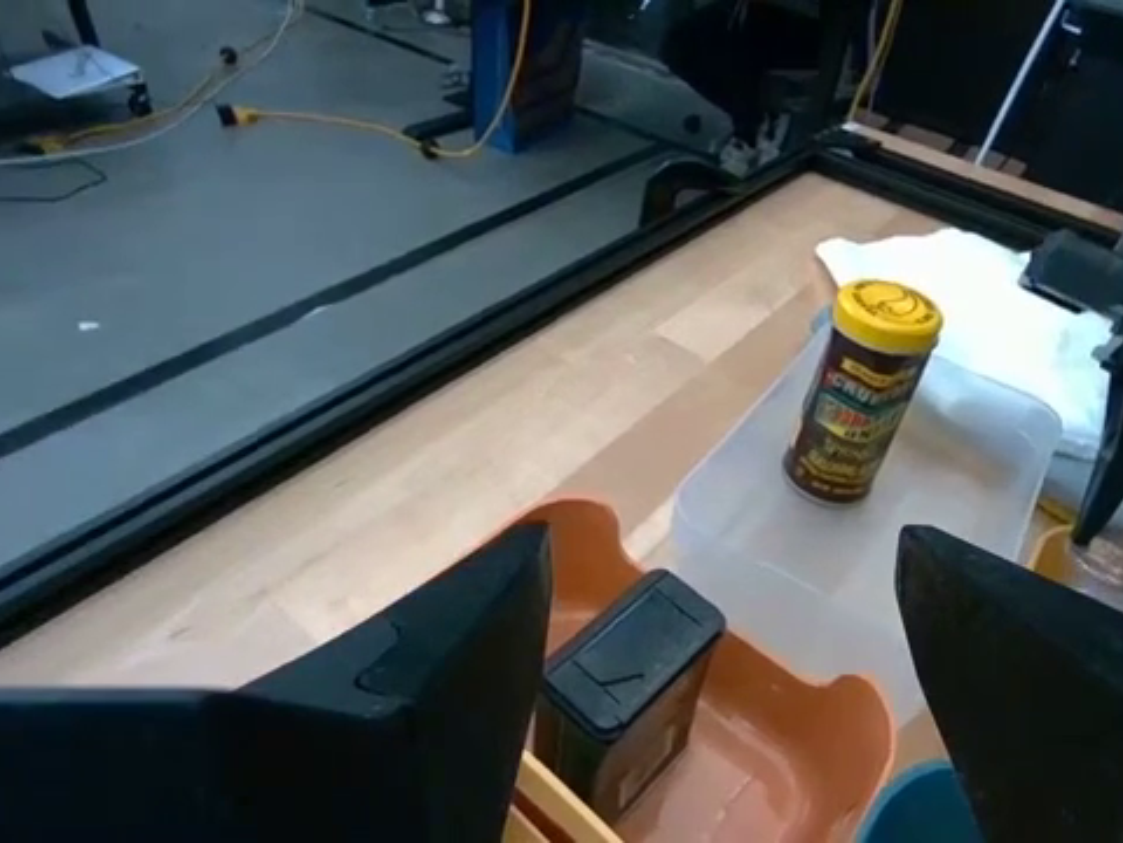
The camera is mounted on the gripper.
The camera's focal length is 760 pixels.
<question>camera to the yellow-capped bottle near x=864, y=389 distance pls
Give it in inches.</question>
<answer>13.9 in.</answer>
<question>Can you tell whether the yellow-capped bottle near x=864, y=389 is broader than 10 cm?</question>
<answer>No.</answer>
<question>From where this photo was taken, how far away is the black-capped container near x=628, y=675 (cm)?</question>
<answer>21.9 cm.</answer>
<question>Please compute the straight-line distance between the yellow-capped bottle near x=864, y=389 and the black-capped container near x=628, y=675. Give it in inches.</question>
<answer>7.7 in.</answer>
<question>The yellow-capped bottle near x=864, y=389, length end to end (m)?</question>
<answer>0.117 m.</answer>
